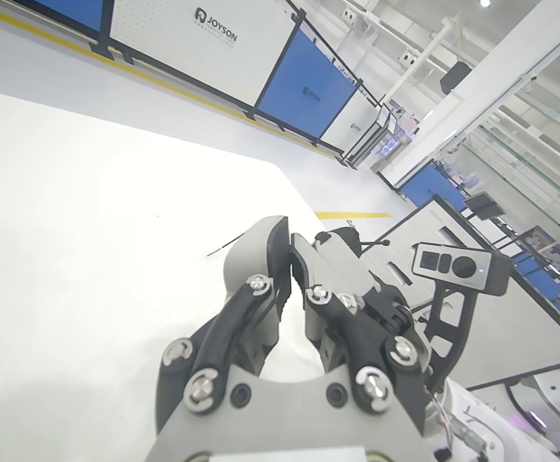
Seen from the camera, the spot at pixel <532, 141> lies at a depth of 3.47 m.
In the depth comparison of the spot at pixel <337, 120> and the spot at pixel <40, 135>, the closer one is the spot at pixel <40, 135>.
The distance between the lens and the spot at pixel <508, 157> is 3.71 m.
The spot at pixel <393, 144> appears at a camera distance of 3.50 m.
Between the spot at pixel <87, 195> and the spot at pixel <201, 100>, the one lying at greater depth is the spot at pixel <201, 100>.
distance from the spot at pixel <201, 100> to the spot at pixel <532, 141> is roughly 5.02 m
